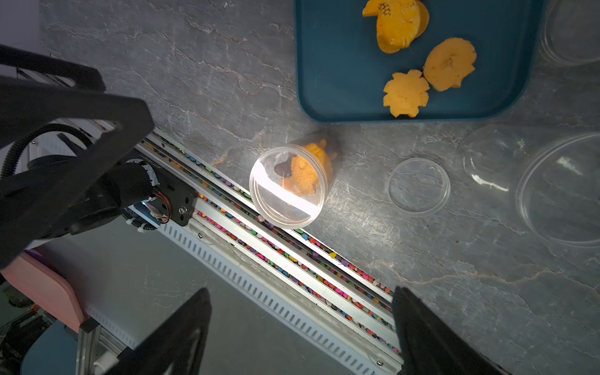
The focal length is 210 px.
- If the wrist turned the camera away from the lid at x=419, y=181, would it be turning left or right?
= left
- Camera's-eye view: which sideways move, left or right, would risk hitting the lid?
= right
